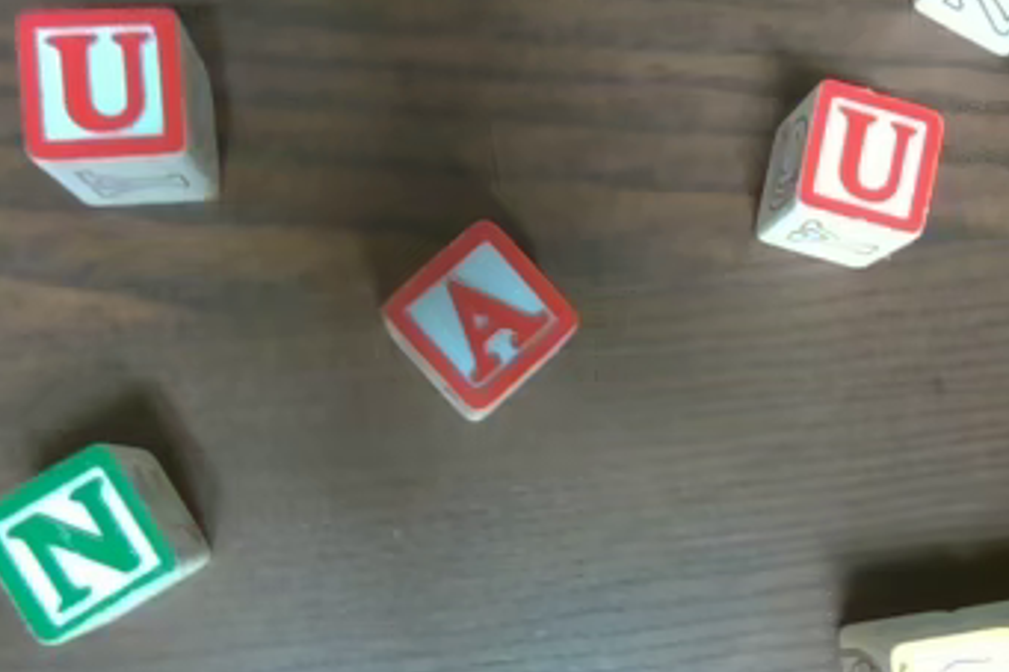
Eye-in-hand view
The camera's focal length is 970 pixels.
To drag a selection box from the center of the green-lettered cube at 93,540 to the center of the red-faced cube at 480,321 in top-origin pixel coordinates, would the y displacement be positive or negative?
=> negative
For a person standing where the camera is and facing the same way, which hand, left or right, is nearer to the green-lettered cube at 93,540?
=> left
Going left to right through the image, is the red-faced cube at 480,321 the first of the red-faced cube at 480,321 and the green-lettered cube at 93,540 you would count?
=> no
Looking from the bottom of the picture upward, is the red-faced cube at 480,321 seen earlier than the green-lettered cube at 93,540?
=> no
